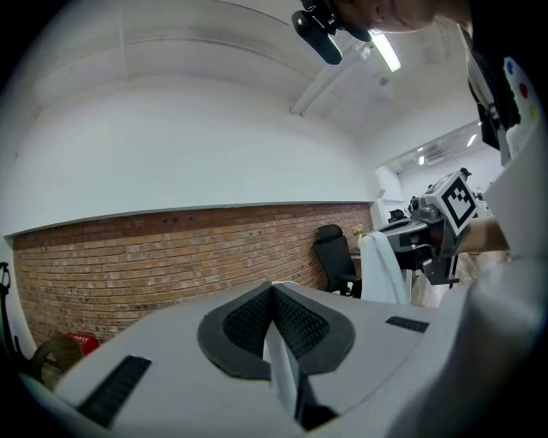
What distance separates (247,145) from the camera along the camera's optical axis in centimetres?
105.8

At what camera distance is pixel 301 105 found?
1454 millimetres

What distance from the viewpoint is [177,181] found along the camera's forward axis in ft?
2.431

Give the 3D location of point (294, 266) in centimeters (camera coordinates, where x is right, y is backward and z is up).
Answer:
(23.0, -121.3, -46.0)

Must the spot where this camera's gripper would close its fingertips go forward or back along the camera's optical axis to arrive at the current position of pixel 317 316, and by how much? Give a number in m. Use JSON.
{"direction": "back", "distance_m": 0.050}

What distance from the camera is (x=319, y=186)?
4.689 feet

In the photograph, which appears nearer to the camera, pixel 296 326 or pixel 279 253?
pixel 296 326

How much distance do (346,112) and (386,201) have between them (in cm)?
238.6

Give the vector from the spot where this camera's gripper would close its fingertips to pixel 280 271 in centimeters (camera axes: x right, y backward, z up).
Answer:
(7.3, -102.0, -42.2)

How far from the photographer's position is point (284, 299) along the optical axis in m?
0.089

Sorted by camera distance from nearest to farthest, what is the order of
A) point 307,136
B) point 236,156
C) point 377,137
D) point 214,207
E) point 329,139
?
point 214,207 < point 236,156 < point 307,136 < point 329,139 < point 377,137

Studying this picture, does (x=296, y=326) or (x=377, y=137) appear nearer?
(x=296, y=326)

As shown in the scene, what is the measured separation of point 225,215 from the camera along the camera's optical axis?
100.1cm

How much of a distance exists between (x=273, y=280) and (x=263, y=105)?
1.962 m

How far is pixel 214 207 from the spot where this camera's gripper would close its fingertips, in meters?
0.893

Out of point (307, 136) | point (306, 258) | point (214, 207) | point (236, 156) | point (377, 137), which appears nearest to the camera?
point (214, 207)

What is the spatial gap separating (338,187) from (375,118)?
2.242 meters

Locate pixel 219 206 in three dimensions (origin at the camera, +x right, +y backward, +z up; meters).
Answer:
(-0.379, -0.897, 0.097)

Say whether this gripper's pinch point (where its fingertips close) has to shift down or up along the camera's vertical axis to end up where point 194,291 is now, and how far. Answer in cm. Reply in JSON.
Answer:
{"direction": "down", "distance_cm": 46.3}

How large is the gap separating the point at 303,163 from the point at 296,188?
373mm

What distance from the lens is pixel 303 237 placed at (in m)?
1.333

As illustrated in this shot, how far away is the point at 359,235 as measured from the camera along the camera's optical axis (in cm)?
151.4

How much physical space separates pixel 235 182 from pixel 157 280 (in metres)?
0.912

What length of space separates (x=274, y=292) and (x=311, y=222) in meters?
1.403

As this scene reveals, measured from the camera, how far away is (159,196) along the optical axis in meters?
0.671

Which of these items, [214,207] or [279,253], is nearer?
[214,207]

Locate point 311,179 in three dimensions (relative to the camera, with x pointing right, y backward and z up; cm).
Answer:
(44.7, -138.1, 46.1)
